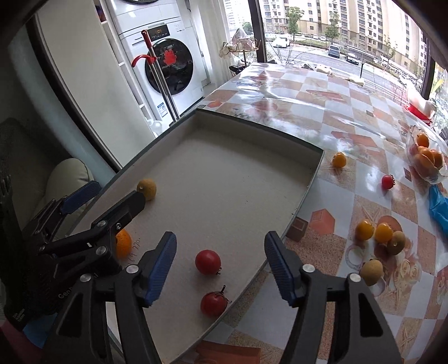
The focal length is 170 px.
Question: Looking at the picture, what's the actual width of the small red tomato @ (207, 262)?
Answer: 2.2cm

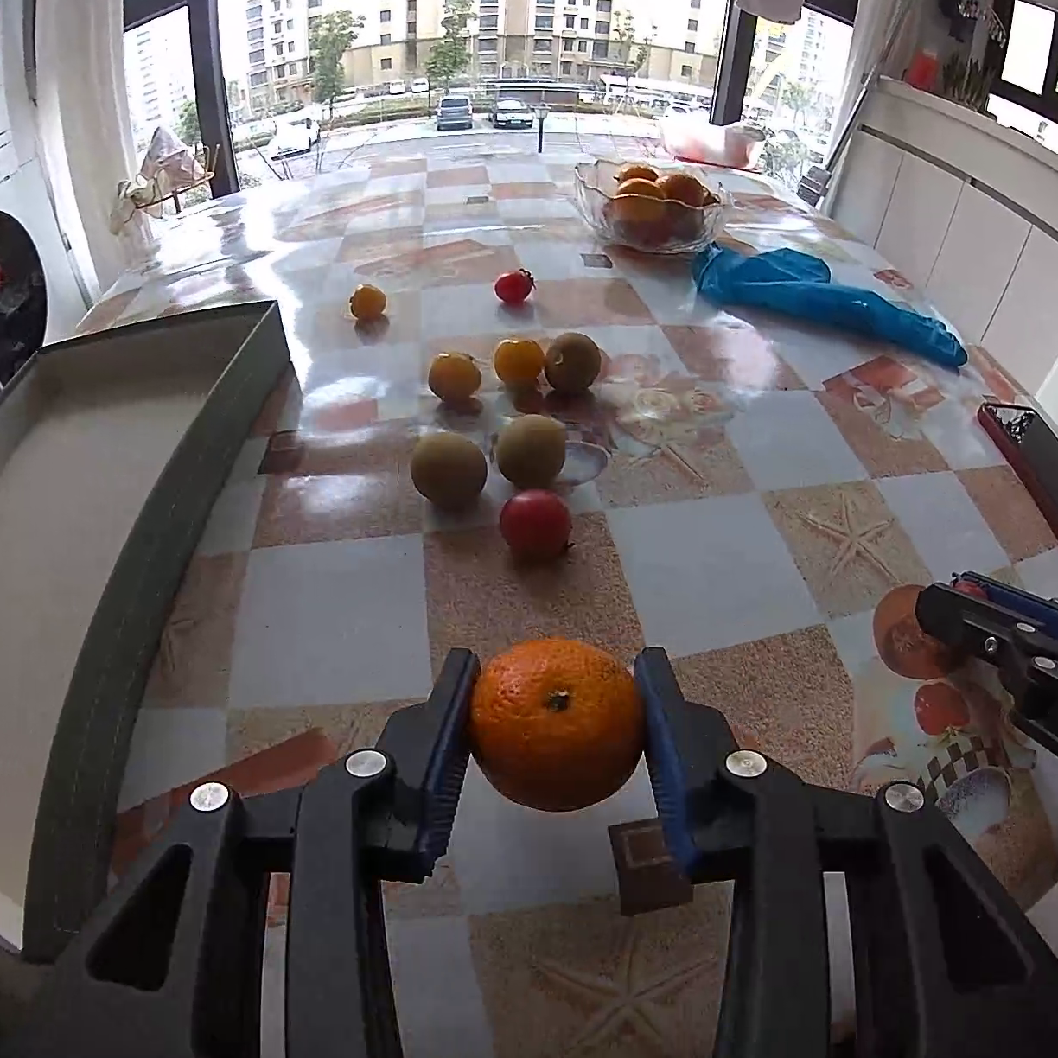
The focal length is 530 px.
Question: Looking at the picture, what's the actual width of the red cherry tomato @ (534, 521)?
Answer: 2.3cm

